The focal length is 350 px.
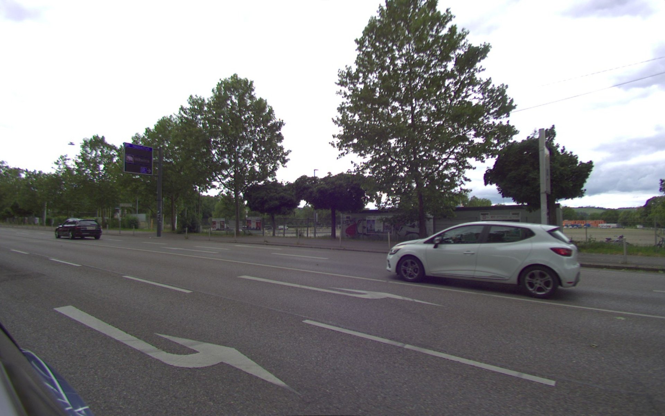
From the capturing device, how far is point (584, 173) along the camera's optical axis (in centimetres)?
1611

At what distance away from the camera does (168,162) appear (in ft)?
110

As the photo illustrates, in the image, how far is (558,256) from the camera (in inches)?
248

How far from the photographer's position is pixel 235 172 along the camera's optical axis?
3055cm

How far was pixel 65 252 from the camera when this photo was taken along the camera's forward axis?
1388 cm

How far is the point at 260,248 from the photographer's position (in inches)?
698

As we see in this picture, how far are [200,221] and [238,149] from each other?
1152cm

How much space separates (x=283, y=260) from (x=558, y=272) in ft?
26.3

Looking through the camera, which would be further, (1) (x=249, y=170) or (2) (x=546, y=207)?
(1) (x=249, y=170)

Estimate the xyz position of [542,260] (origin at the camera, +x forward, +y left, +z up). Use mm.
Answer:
(6438, -4018, -966)

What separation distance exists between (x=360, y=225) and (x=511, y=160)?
40.9 ft

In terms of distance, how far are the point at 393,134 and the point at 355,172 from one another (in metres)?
3.33

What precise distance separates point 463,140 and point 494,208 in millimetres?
6196

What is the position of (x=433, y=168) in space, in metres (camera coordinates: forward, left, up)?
(19.37, -5.92, 2.07)

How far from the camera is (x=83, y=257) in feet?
40.1

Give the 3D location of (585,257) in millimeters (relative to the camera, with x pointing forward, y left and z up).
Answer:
(6057, -4525, -863)

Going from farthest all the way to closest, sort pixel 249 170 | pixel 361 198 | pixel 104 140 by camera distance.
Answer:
pixel 104 140 > pixel 249 170 > pixel 361 198

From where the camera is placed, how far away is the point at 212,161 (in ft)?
98.5

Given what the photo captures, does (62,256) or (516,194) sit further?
(516,194)

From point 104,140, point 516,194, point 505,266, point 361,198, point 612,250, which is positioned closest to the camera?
point 612,250

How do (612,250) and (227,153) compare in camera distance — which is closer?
(612,250)

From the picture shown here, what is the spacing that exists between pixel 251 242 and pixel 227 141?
9.72 metres

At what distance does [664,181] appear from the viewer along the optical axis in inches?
2720
